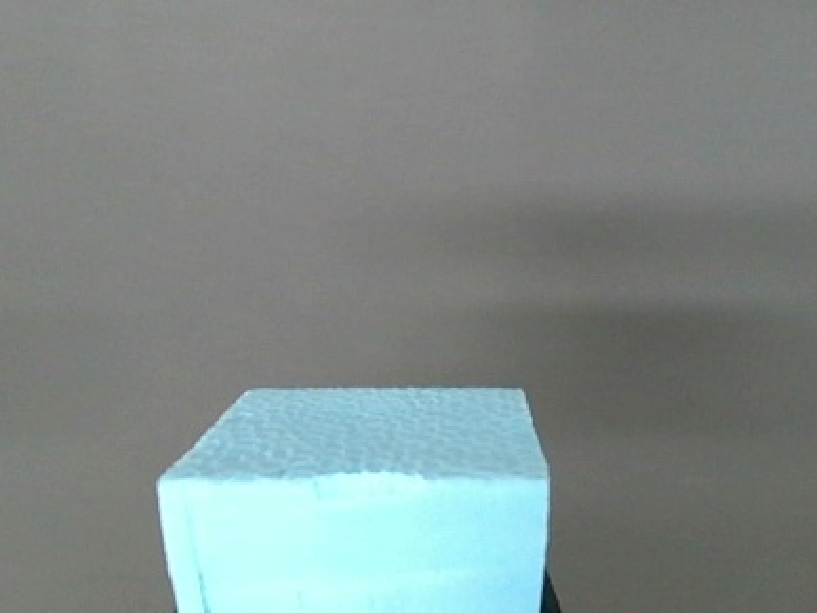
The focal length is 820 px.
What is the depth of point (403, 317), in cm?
44.6
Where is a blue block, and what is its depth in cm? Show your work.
Position in the image: (359, 531)
Edge pixels: (177, 607), (537, 604)
Apparent size = √((537 − 177)² + (607 − 604)²) = 360 px
Real size ≈ 5.6 cm
Distance from the camera = focal length × real size / apparent size = 820 × 5.6 / 360 = 12.8 cm
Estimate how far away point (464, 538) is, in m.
0.124
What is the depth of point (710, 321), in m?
0.443
